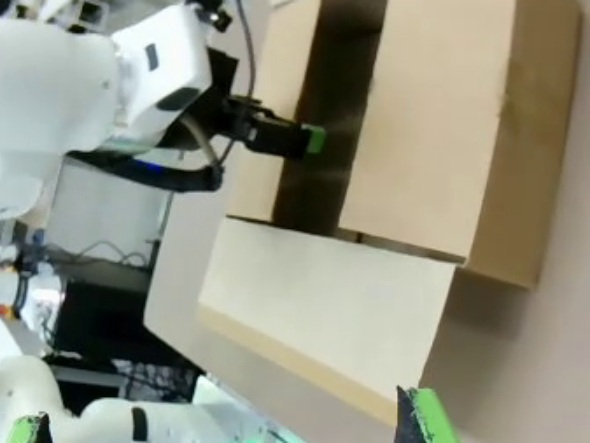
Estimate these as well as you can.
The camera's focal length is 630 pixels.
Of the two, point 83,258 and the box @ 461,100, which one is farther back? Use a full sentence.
Between point 83,258 and the box @ 461,100, the more distant from the lens is point 83,258.
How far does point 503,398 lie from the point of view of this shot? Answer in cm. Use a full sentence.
Along the camera's viewing axis, point 503,398 is 49.4 cm out.
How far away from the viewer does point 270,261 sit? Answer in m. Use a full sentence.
Point 270,261 is at a depth of 0.616 m.
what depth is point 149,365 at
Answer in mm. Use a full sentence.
Point 149,365 lies at roughly 2078 mm from the camera.
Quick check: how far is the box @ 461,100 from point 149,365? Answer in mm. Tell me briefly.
Straight-line distance, the box @ 461,100 to point 149,365: 1821 mm.
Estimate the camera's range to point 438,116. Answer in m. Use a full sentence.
Along the camera's viewing axis, point 438,116 is 0.474 m out.
